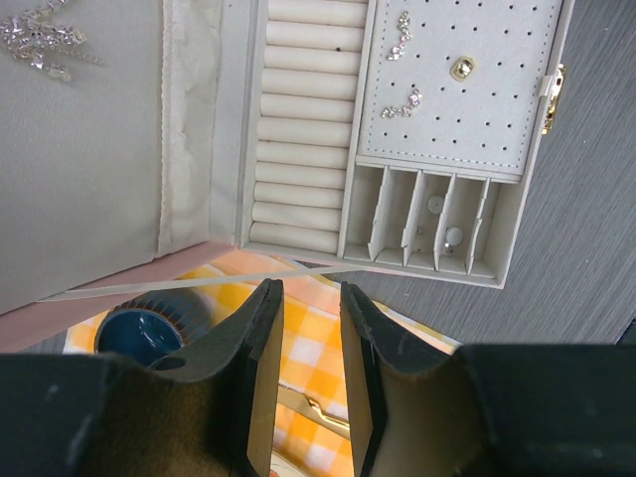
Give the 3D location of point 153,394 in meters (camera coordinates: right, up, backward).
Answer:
(-0.016, -0.015, -0.038)

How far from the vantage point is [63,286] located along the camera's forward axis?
15.3 cm

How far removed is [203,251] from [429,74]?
0.546 feet

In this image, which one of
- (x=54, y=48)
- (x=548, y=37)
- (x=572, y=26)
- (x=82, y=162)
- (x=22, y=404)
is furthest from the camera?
(x=572, y=26)

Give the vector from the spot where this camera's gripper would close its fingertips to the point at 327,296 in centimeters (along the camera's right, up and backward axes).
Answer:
(1.0, -2.9, -18.1)

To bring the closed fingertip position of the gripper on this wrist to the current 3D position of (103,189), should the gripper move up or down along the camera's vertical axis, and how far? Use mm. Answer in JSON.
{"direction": "up", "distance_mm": 40}

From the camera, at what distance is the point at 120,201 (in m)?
0.175

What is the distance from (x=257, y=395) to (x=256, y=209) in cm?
18.3

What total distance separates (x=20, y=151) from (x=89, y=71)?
0.138 feet

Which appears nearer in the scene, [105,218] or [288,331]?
[105,218]

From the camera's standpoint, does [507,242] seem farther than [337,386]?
No

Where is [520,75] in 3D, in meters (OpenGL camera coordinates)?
(0.111, 0.091, -0.213)

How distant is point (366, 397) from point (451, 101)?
0.639ft

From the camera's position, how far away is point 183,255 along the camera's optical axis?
220 mm

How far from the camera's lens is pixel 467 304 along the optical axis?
0.325m

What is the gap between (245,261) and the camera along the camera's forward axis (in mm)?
331

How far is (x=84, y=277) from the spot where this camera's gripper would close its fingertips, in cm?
9.6

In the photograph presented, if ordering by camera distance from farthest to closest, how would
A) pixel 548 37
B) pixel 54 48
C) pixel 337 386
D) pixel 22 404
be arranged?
1. pixel 337 386
2. pixel 548 37
3. pixel 54 48
4. pixel 22 404

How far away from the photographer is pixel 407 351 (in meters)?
0.079

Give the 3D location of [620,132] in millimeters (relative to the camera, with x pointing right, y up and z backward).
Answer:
(222, 79, -283)

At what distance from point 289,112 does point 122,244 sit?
0.123m

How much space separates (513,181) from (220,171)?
0.174m

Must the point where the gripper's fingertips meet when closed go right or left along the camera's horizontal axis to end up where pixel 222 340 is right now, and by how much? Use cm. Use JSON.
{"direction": "left", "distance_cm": 1.8}

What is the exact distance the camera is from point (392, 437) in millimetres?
61

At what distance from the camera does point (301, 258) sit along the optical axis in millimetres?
248

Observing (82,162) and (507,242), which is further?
(507,242)

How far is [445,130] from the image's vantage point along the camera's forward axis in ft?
0.735
